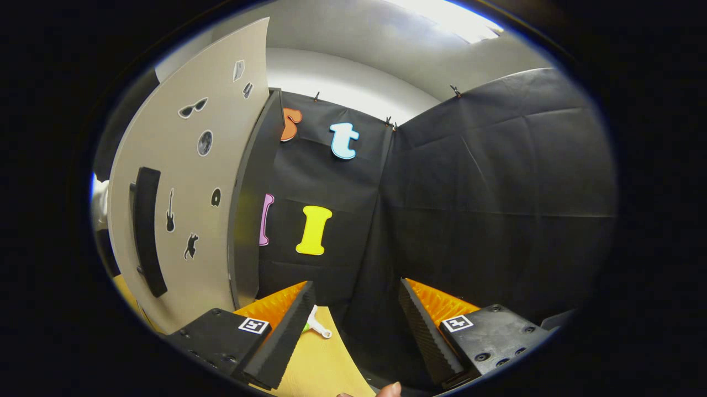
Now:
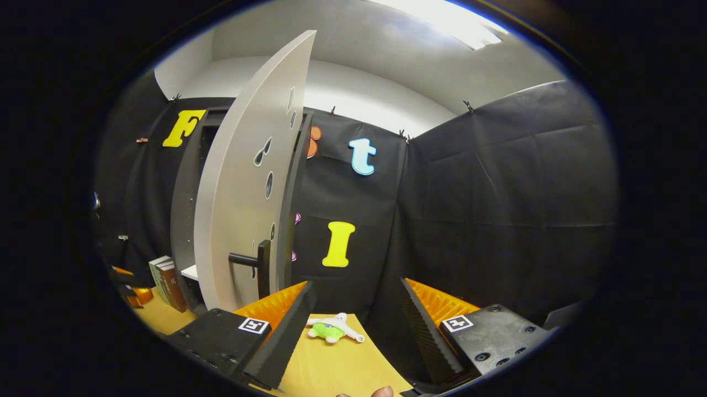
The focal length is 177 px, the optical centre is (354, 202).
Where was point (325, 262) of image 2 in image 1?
[298, 249]
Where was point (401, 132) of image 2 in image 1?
[388, 119]
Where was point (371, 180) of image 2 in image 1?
[352, 165]
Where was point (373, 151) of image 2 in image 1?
[356, 136]
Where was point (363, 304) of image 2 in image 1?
[340, 297]
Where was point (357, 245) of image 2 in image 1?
[334, 232]
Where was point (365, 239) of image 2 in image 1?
[343, 225]
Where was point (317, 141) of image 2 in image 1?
[297, 124]
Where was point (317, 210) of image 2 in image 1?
[292, 193]
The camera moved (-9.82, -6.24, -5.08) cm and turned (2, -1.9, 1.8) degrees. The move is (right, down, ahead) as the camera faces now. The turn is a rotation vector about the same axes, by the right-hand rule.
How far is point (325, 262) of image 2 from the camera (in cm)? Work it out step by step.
In image 1: (298, 249)
Lens distortion: too large to triangulate
Depth: about 99.7 cm
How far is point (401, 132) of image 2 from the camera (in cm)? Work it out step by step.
In image 1: (388, 119)
Lens distortion: too large to triangulate
Depth: about 133.9 cm
